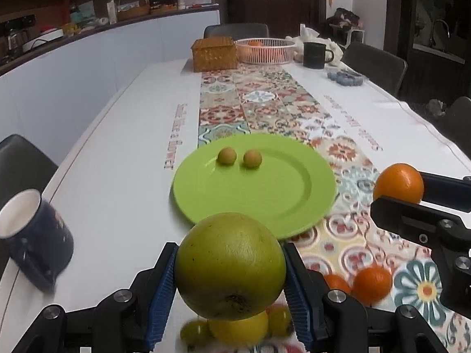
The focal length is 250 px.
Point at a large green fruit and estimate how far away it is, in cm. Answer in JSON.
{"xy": [229, 267], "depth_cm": 8.8}
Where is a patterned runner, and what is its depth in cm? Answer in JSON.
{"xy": [260, 103], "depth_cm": 57.8}
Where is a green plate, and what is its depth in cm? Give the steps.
Position in the image: (273, 201)
Edges: (177, 167), (336, 198)
Span in pixels = √((336 - 177)² + (198 - 167)²) = 162 px
Actual span ≈ 22.3 cm
Distance from the camera = focal length × actual span / span in pixels = 250 × 22.3 / 162 = 34.4 cm
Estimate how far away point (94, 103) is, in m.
1.423
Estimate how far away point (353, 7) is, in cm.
169.6
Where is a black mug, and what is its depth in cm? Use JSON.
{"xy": [316, 56], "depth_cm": 80.0}
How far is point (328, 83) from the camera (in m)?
0.695
